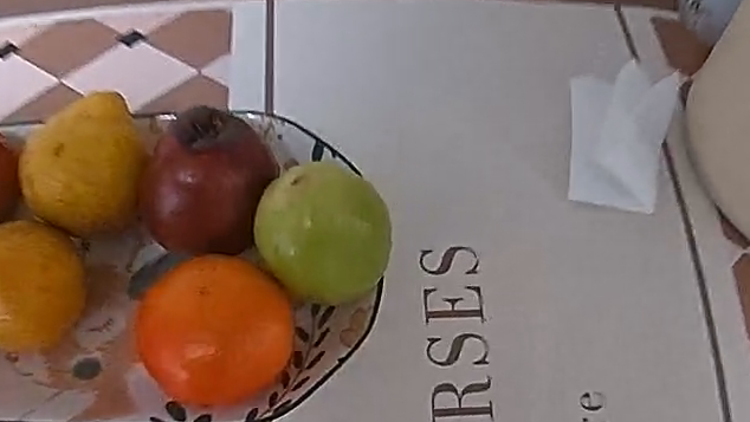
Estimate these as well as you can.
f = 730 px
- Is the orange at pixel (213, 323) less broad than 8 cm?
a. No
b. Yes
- b
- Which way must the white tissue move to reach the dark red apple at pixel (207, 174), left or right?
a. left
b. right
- a
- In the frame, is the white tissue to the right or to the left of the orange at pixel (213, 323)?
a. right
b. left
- a
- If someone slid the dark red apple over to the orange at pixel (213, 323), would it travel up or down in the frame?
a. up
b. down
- b
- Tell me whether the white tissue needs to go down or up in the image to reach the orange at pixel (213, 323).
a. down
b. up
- a
